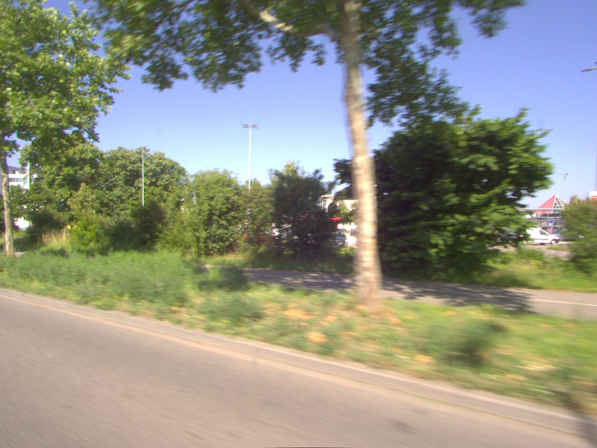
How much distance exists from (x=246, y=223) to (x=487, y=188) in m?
10.2

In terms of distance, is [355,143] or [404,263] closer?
[355,143]

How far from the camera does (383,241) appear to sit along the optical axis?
468 inches

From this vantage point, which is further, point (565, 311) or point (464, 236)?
point (464, 236)

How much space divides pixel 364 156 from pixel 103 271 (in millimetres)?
6575

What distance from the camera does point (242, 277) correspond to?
28.3 ft

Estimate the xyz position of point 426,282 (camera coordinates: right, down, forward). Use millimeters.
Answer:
(3762, 1667, 10646)

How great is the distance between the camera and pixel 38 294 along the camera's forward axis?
8084 millimetres

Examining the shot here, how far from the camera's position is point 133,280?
23.8 ft

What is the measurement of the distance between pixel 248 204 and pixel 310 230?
3470 mm

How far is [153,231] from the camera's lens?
2176 cm

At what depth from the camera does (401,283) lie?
10.4 m

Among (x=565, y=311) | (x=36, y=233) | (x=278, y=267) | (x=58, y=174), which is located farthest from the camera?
(x=58, y=174)

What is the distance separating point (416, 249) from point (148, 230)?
633 inches

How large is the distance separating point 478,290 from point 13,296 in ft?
36.9

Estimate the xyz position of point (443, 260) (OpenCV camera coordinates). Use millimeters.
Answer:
(4514, 1088, 11232)

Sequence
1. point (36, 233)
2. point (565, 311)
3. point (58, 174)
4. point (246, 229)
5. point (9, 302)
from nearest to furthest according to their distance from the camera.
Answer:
point (565, 311) < point (9, 302) < point (246, 229) < point (36, 233) < point (58, 174)

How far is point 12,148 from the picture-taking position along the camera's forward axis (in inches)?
564

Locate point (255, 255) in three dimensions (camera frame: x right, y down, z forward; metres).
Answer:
(-1.93, 1.39, 16.67)

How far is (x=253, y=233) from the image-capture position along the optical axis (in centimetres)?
1630

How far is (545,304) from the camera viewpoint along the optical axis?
7496 millimetres

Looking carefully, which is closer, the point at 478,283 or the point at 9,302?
the point at 9,302

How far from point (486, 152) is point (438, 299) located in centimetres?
453
